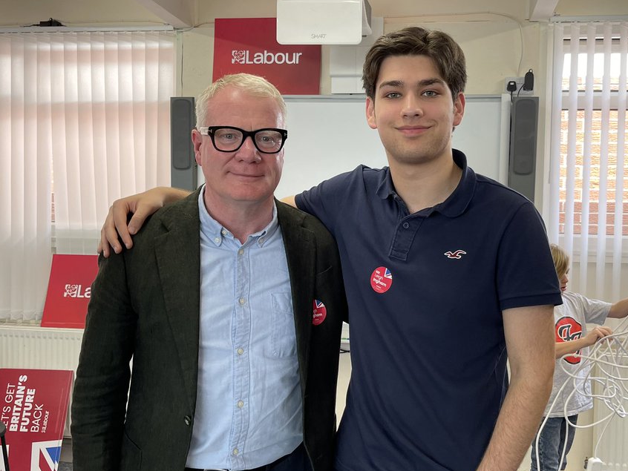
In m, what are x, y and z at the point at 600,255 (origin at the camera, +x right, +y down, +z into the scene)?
(1.67, 0.12, 3.45)

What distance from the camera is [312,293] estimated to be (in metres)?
1.45

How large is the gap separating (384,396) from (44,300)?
3425 mm

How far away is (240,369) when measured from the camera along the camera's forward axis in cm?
139

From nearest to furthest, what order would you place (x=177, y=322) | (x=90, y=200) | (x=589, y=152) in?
1. (x=177, y=322)
2. (x=589, y=152)
3. (x=90, y=200)

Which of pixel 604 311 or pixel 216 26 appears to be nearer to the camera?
pixel 604 311

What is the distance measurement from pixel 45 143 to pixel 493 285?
360 centimetres

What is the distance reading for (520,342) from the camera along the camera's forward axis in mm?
1277

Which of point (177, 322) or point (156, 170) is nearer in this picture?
point (177, 322)

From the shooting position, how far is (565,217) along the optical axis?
11.6ft

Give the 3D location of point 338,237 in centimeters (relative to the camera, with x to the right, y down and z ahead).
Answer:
(6, 1, 153)

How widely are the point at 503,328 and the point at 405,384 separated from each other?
0.25 metres

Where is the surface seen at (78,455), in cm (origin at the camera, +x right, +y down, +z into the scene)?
(-54, 50, 144)

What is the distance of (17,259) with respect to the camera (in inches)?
164

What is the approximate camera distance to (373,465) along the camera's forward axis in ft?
4.47

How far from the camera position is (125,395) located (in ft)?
4.86

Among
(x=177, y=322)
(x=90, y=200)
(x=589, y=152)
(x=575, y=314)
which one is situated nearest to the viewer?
(x=177, y=322)

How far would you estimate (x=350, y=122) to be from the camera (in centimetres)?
358

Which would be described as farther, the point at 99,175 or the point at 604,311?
the point at 99,175

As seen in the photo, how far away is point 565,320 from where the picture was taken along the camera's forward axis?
2.65 m

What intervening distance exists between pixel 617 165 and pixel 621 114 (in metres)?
0.30

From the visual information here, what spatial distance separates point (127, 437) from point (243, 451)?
28cm

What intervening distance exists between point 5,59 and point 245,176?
3.48 metres
